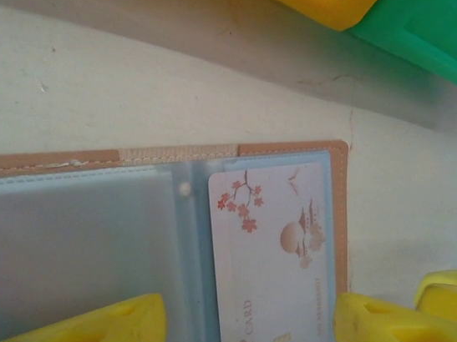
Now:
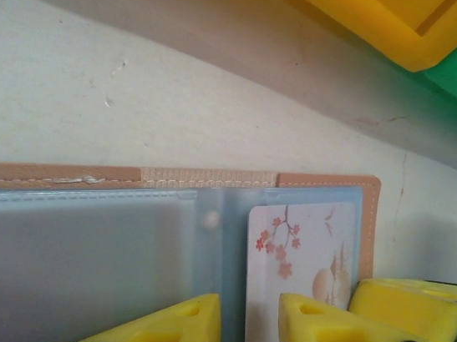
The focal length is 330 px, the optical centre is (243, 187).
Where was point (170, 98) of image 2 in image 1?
[106, 78]
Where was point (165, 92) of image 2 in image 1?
[100, 73]
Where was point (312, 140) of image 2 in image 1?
[254, 106]
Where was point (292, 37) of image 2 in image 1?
[223, 8]
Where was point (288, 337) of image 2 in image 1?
on the gripper
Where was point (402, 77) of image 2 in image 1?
[342, 37]
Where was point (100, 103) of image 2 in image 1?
[36, 89]
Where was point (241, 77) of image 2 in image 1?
[174, 52]
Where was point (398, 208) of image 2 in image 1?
[349, 163]
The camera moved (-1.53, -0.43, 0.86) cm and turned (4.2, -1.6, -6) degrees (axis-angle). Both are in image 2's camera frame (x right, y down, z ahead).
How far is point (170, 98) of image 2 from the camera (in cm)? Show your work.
In image 1: (106, 78)
Lens distortion: small
Corrected for the turn = (106, 78) rotated by (-4.2, 1.6, 6) degrees = (130, 93)
Parallax in x = 130 − 170 = -40 px
Pixels from centre = 130 − 243 = -113 px
Depth = (focal length × move right − pixels from centre × move ahead) ÷ parallax = (330 × (-1.53) − (-113) × 0.86) ÷ (-40) = (-504.9 − (-97.18)) ÷ (-40) = -407.72 ÷ (-40) = 10.2 cm
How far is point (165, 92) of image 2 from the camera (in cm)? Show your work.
In image 1: (100, 73)
Lens distortion: small
Corrected for the turn = (100, 73) rotated by (-4.2, 1.6, 6) degrees = (125, 87)
Parallax in x = 125 − 165 = -40 px
Pixels from centre = 125 − 243 = -118 px
Depth = (focal length × move right − pixels from centre × move ahead) ÷ parallax = (330 × (-1.53) − (-118) × 0.86) ÷ (-40) = (-504.9 − (-101.48)) ÷ (-40) = -403.42 ÷ (-40) = 10.1 cm
